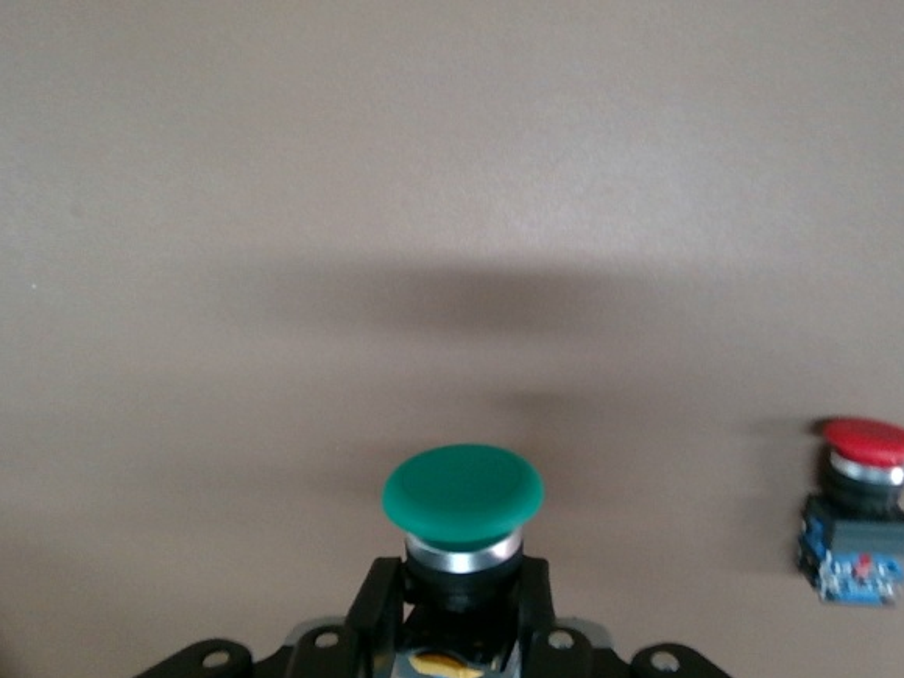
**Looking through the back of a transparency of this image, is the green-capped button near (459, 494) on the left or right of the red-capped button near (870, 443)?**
right

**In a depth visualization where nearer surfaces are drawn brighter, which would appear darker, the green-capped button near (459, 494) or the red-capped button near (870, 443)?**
the red-capped button

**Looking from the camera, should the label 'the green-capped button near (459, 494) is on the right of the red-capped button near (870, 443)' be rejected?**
yes

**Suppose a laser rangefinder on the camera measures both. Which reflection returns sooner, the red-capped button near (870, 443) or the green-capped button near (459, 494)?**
the green-capped button

